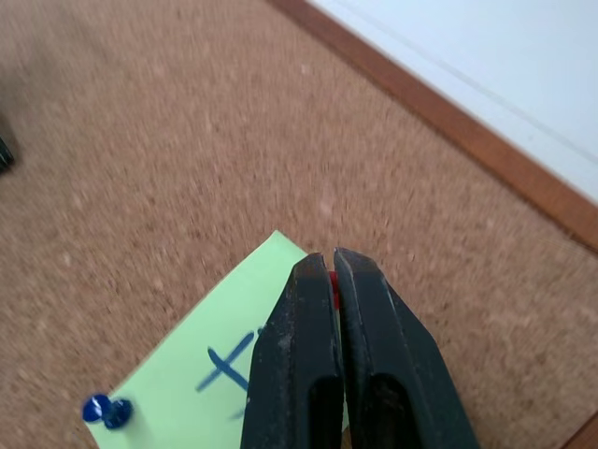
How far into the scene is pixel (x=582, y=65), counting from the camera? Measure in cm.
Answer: 19.2 cm or so.
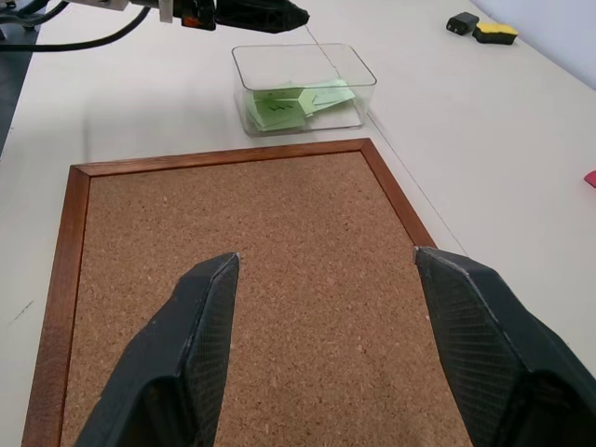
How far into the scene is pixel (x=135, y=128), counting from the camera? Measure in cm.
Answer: 37.5 cm or so.
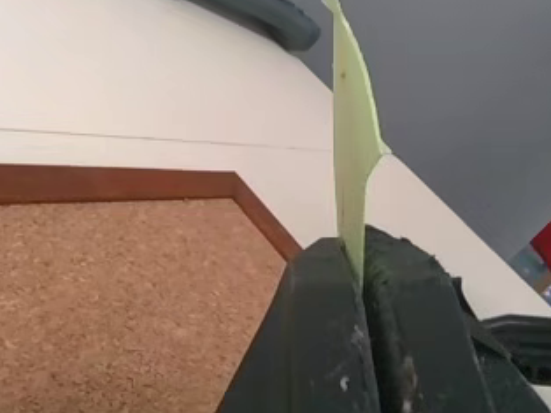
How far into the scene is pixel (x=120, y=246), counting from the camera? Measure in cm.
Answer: 24.8 cm or so.
